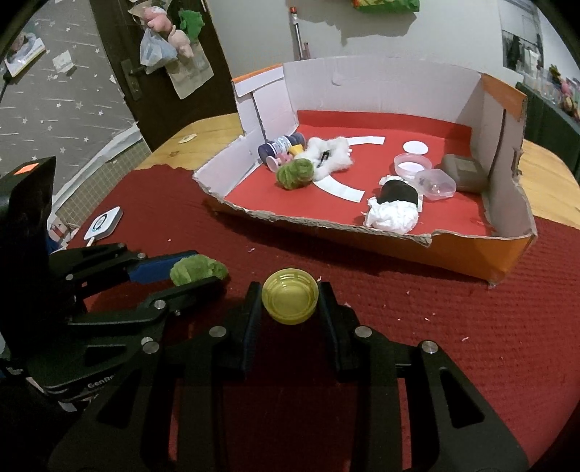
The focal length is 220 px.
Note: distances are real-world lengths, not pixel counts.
The direct distance between pixel [184, 273] and pixel [259, 408] works out to 0.099 m.
The depth of pixel [296, 54] is 1.036 m.
In the comparison between pixel [464, 321] and pixel [359, 340], the closer to the camera is pixel [359, 340].
The photo places pixel [208, 305] at a depth of 0.158 m.
distance from pixel [208, 305] to pixel [298, 398] is roughly 0.096 m
The range from the camera to pixel [184, 273] is 0.133 m.
Pixel [259, 408] has a depth from the camera of 0.101 m.
Pixel [298, 398] has a depth from the camera of 0.102 m.
